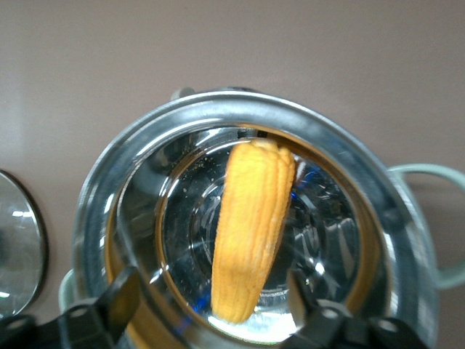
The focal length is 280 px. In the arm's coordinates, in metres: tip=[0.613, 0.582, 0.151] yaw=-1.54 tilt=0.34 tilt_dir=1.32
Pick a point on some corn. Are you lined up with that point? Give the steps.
Corn: at (260, 169)
Spot straight below the gripper: (237, 256)
Error right in the picture ≈ 0.018 m
Error up in the picture ≈ 0.062 m
Picture right, in the arm's axes = (cos(yaw), sin(yaw)) = (cos(-1.54), sin(-1.54)) = (0.031, -1.000)
Picture up, in the arm's axes = (-sin(yaw), cos(yaw)) = (1.000, 0.031)
Move = error right × picture right + error up × picture up = 0.018 × (0.031, -1.000) + 0.062 × (1.000, 0.031) = (0.063, -0.016) m
Target = tip + move = (0.613, 0.582) + (0.063, -0.016) = (0.676, 0.566) m
Distance to move = √(0.063² + (-0.016)²) = 0.065 m
Lined up (within 0.02 m)? 0.065 ≥ 0.02, so no
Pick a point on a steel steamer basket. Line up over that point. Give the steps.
Steel steamer basket: at (356, 235)
Spot straight below the gripper: (237, 256)
Error right in the picture ≈ 0.087 m
Error up in the picture ≈ 0.002 m
Picture right, in the arm's axes = (cos(yaw), sin(yaw)) = (cos(-1.54), sin(-1.54)) = (0.031, -1.000)
Picture up, in the arm's axes = (-sin(yaw), cos(yaw)) = (1.000, 0.031)
Move = error right × picture right + error up × picture up = 0.087 × (0.031, -1.000) + 0.002 × (1.000, 0.031) = (0.005, -0.087) m
Target = tip + move = (0.613, 0.582) + (0.005, -0.087) = (0.618, 0.495) m
Distance to move = √(0.005² + (-0.087)²) = 0.087 m
Lined up before moving (within 0.02 m)? 0.087 ≥ 0.02, so no
